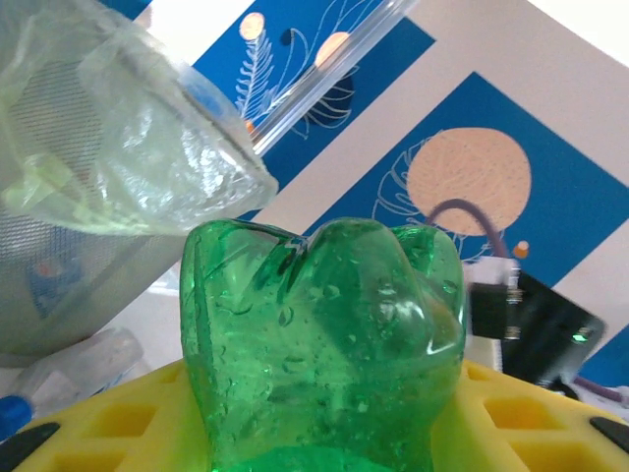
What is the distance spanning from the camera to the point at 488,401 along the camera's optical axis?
0.069 m

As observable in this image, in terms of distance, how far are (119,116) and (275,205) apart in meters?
0.634

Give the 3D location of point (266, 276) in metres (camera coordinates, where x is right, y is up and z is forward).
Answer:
(-0.009, -0.007, 0.069)

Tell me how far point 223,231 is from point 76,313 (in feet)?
1.143

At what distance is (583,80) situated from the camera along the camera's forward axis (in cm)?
74.7

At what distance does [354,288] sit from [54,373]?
35.1 centimetres

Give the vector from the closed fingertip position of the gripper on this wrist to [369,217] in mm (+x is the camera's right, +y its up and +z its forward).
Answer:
(112, 72, 721)

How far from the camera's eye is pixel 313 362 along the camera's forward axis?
65 millimetres

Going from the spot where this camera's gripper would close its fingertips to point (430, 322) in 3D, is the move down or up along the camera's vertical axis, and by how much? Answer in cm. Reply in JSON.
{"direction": "up", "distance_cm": 2.0}

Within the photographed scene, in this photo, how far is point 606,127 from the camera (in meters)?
0.722

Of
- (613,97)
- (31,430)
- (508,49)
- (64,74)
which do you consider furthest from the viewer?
(508,49)

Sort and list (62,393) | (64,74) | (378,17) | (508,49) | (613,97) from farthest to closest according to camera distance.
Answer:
(378,17) → (508,49) → (613,97) → (62,393) → (64,74)

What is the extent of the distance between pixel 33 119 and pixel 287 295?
27.8cm

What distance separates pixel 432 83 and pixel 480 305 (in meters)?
0.770

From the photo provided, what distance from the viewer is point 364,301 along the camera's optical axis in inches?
2.56

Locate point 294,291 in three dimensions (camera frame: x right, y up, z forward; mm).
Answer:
(-4, -10, 67)

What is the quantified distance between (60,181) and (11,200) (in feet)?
0.129

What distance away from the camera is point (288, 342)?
0.214 feet

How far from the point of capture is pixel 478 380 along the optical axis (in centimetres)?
7.9

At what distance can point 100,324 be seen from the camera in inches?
15.41

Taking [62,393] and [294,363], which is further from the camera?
[62,393]

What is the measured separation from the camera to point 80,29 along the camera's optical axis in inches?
9.28

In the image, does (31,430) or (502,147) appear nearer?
(31,430)

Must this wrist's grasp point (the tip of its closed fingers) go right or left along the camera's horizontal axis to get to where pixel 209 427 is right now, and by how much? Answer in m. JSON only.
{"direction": "left", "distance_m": 0.019}

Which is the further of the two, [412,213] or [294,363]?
[412,213]

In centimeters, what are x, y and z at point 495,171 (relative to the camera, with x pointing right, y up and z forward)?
(35.9, 12.7, 76.3)

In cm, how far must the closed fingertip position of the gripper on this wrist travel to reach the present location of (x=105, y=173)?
23.8
